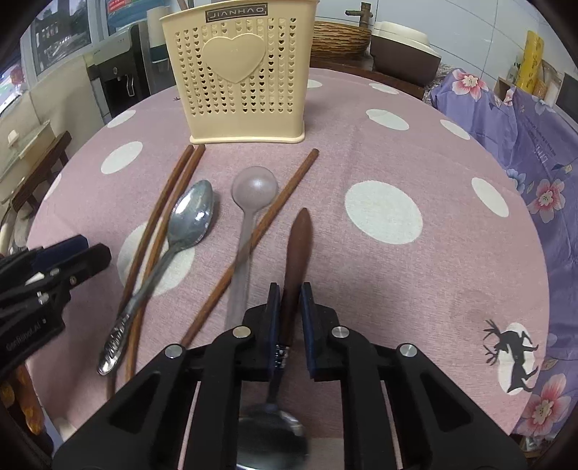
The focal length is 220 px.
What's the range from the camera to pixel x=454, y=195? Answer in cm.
19.1 cm
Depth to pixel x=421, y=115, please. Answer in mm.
317 mm
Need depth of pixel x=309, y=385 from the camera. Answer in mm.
99 mm
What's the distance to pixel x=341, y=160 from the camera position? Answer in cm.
20.7 cm
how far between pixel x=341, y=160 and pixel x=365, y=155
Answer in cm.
3.3 cm
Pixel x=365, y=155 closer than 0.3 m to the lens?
Yes
